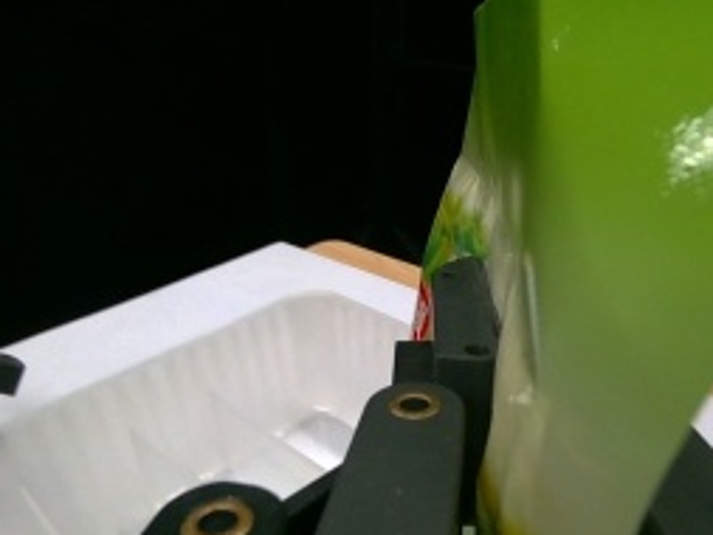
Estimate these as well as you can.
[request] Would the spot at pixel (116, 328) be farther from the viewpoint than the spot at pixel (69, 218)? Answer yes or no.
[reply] no
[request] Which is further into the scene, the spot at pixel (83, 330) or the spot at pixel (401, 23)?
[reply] the spot at pixel (401, 23)
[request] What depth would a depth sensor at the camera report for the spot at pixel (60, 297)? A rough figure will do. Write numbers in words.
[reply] one thousand one hundred fifty-three millimetres
